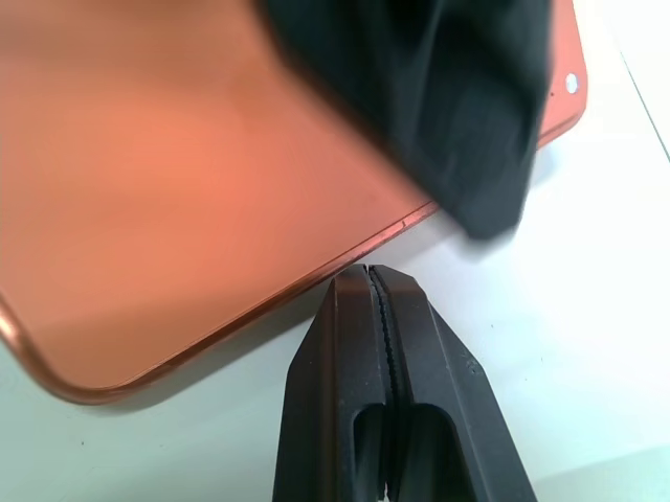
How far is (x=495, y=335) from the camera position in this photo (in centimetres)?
10.9

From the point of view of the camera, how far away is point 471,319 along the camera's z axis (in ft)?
0.355

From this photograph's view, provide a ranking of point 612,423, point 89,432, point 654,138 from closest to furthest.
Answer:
point 89,432 → point 612,423 → point 654,138

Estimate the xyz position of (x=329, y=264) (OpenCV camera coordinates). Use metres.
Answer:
(0.000, 0.003, 0.090)

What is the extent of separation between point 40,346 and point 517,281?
113 mm

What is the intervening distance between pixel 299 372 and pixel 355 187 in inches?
1.76

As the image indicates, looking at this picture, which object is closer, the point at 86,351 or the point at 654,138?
the point at 86,351

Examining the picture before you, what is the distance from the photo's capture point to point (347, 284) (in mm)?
80

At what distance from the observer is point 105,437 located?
83 mm

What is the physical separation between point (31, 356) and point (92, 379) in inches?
0.40

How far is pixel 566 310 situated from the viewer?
0.121m

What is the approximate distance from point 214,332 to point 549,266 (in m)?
0.098

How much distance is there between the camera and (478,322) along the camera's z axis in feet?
0.356

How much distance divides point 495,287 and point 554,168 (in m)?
0.051

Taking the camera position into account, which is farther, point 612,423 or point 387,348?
point 612,423

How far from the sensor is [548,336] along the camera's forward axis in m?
0.115

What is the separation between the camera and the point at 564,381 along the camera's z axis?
112mm

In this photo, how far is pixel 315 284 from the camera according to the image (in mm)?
90

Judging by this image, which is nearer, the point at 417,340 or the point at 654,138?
the point at 417,340

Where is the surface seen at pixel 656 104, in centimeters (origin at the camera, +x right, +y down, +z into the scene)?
(14.6, -6.5, 18.2)

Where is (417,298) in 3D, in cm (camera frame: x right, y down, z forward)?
(1.6, 0.9, 7.6)

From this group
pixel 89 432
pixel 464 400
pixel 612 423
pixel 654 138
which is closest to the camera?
pixel 464 400
